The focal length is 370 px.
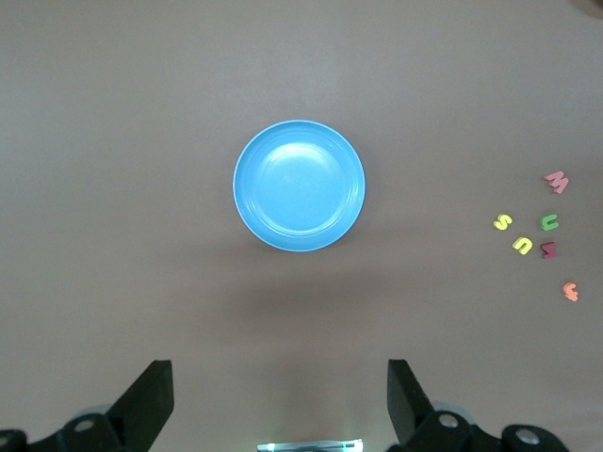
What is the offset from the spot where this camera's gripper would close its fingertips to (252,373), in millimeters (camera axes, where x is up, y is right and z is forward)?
(-188, -80, 473)

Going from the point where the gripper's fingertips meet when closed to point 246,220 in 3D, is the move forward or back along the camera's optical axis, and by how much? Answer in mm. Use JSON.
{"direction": "forward", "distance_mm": 391}

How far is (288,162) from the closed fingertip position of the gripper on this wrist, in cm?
42.6

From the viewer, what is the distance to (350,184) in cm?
55.6

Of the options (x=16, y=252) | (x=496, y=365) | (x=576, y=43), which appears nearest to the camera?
(x=576, y=43)

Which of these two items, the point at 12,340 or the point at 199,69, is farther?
the point at 12,340

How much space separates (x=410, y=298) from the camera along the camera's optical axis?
608 millimetres

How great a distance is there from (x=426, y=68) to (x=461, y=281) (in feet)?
1.11

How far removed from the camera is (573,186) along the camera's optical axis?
0.57 m

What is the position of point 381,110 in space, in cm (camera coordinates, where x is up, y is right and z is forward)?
(17.9, 11.5, 54.6)

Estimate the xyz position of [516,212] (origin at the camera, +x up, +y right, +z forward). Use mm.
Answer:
(29, 339, 579)

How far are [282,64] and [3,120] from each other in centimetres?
43.0

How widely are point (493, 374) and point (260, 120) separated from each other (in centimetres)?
58.5

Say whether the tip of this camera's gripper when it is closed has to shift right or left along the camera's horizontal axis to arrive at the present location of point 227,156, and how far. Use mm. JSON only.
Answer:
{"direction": "left", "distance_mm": 108}

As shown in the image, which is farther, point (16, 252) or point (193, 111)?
point (16, 252)

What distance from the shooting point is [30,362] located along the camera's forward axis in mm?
631

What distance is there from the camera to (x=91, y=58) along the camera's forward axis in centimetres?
53.0

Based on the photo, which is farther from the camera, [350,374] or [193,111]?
[350,374]

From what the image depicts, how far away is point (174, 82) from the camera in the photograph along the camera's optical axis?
537 mm

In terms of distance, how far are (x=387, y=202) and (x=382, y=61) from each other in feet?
0.69

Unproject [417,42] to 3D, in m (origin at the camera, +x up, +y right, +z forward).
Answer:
(0.272, 0.165, 0.526)

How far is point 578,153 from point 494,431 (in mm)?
504

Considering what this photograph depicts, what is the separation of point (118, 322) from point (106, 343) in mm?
46

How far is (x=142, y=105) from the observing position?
544 millimetres

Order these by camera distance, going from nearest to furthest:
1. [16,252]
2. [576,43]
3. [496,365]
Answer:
[576,43]
[16,252]
[496,365]

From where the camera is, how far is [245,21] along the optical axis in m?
0.52

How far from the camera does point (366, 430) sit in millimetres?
662
